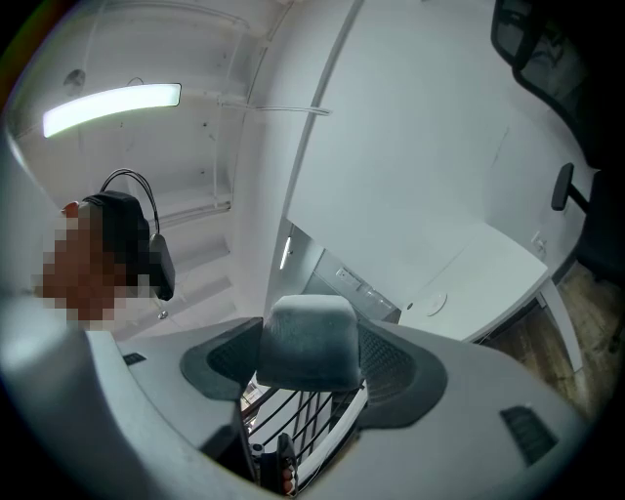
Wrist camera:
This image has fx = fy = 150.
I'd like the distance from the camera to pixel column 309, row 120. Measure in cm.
94.0 cm

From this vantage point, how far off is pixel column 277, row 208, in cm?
151.2 cm

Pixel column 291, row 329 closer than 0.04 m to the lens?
no

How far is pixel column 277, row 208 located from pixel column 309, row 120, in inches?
34.8 in

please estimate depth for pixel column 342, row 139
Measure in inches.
35.0 in

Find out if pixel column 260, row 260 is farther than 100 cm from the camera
yes

